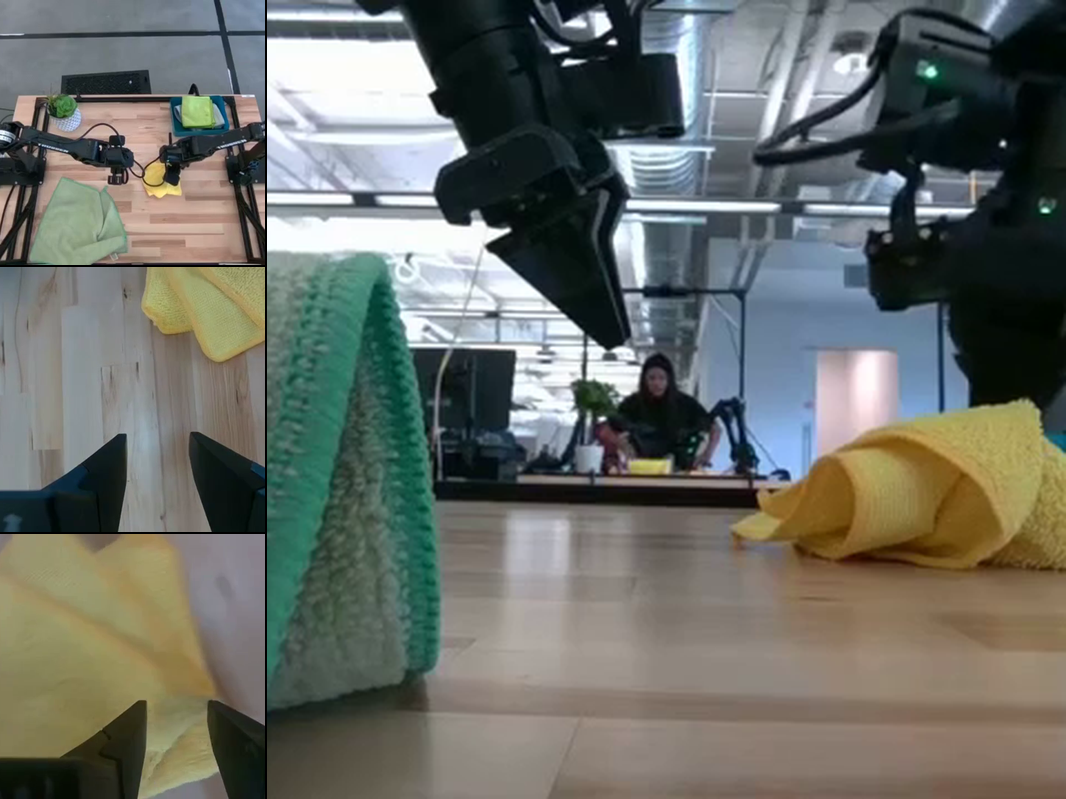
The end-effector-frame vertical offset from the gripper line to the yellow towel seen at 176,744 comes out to 0.030 meters down.
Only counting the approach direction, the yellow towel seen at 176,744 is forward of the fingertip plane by 0.013 meters.
